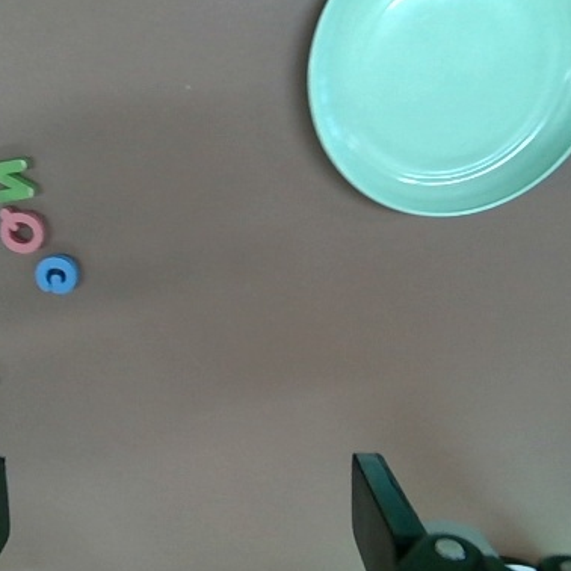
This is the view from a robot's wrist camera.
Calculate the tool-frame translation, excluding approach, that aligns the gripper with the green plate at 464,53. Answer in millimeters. Right by 180 millimeters / up by 167 millimeters.
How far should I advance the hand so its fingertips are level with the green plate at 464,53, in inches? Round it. Roughly 10 inches.
